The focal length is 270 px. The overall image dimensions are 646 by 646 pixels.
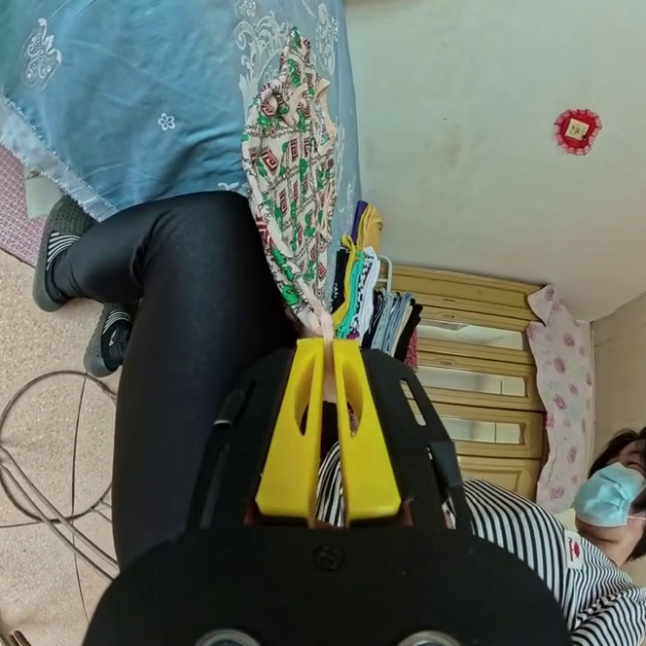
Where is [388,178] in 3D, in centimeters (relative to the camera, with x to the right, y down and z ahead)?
(46.3, -104.8, 179.7)

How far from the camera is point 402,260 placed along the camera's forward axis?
271.7 centimetres

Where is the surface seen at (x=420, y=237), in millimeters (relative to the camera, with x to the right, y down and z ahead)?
(878, -785, 2332)

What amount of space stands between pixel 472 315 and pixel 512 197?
46.84 inches

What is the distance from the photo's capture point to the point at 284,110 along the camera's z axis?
0.483 metres

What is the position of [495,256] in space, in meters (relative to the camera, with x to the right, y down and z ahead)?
(1.634, -0.671, 2.266)

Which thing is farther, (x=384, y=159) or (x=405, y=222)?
(x=405, y=222)

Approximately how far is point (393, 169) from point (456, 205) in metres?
0.584

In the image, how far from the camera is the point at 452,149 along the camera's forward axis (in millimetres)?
1426

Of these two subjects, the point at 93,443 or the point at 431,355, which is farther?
the point at 431,355

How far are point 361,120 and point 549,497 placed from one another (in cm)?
333.8

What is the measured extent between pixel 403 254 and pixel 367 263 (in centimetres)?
144.5

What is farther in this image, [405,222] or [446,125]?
[405,222]

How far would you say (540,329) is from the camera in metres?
2.202

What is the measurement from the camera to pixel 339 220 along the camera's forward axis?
1293mm

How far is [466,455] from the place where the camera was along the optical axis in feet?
6.695

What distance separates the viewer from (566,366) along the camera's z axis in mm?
2008

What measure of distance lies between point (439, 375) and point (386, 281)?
3.365ft

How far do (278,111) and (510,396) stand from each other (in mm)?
2730

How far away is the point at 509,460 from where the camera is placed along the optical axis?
1934mm

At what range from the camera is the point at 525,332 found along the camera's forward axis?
7.454 ft

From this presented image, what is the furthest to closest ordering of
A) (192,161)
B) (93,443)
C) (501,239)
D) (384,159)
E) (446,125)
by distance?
(501,239) > (384,159) > (446,125) > (93,443) > (192,161)

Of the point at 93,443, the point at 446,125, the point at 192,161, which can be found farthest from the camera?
the point at 446,125
